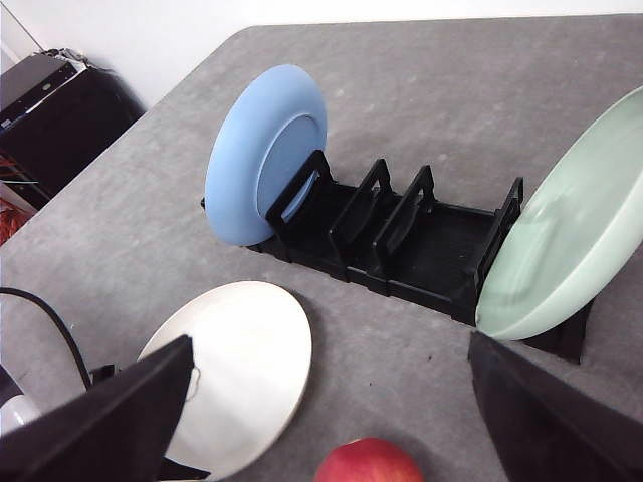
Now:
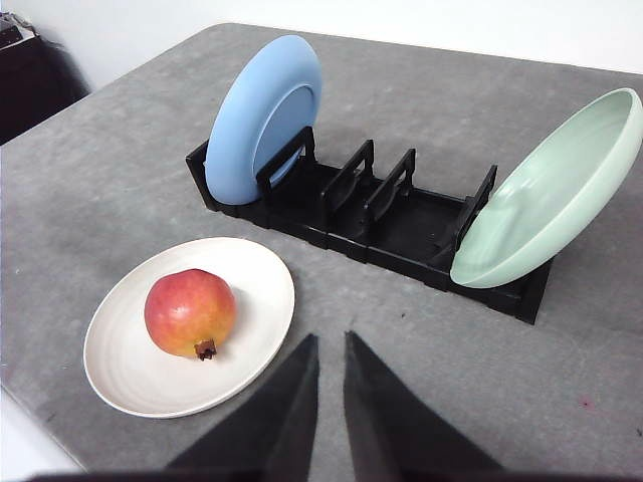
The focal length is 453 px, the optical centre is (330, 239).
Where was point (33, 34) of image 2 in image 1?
[85, 66]
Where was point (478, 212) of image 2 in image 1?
[510, 227]
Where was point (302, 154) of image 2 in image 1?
[318, 176]
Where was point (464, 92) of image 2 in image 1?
[497, 70]
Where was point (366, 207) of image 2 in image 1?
[375, 244]
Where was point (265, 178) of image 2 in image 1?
[276, 216]
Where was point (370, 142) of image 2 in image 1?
[381, 161]
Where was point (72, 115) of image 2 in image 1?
[114, 155]
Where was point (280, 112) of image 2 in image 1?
[277, 150]
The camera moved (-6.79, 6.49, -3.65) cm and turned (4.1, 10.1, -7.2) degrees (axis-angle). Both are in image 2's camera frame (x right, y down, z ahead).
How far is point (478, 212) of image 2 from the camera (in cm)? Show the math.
In image 1: (510, 227)
Lens distortion: small
With the camera's turn undone = (510, 227) rotated by (-4.1, -10.1, 7.2) degrees = (421, 276)
Parallax in y = 276 − 212 = 64 px
Pixels from centre = 276 − 239 = 37 px
Depth = (focal length × move down − pixels from centre × move ahead) ÷ parallax = (453 × 6.49 − 37 × (-3.65)) ÷ 64 = (2939.97 − (-135.05)) ÷ 64 = 3075.02 ÷ 64 = 48.0 cm
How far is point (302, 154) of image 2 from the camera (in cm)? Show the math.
In image 1: (318, 176)
Lens distortion: small
With the camera's turn undone = (318, 176) rotated by (-4.1, -10.1, 7.2) degrees = (244, 202)
Parallax in x = 244 − 302 = -58 px
Pixels from centre = 244 − 330 = -86 px
Depth = (focal length × move right − pixels from centre × move ahead) ÷ parallax = (453 × (-6.79) − (-86) × (-3.65)) ÷ (-58) = (-3075.87 − 313.9) ÷ (-58) = -3389.77 ÷ (-58) = 58.4 cm
